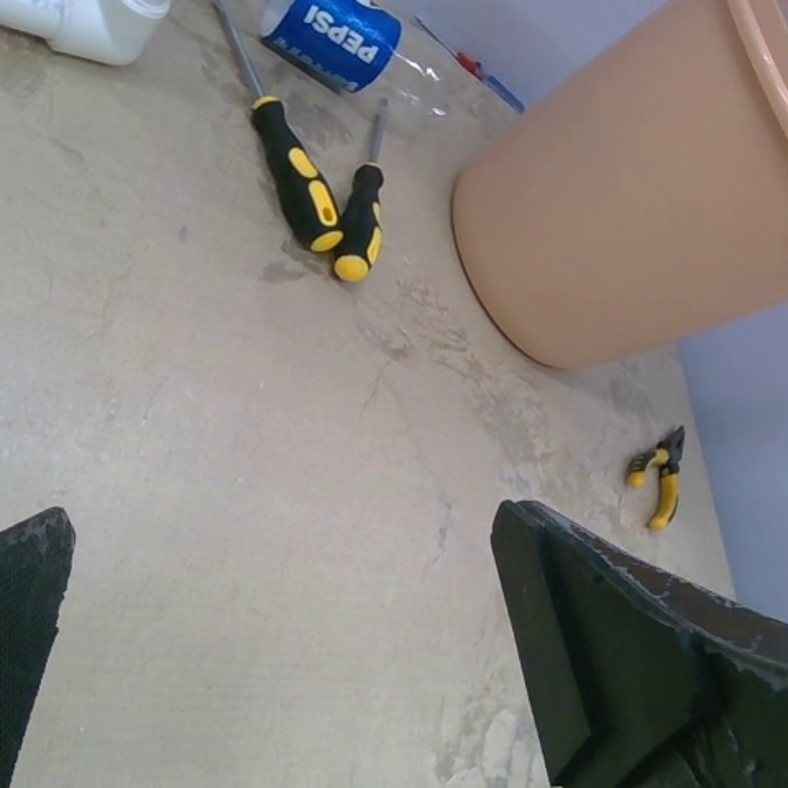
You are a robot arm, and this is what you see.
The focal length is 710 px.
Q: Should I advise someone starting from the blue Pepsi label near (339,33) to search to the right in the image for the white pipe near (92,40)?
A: no
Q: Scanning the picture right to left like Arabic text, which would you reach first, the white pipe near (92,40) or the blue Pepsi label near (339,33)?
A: the blue Pepsi label
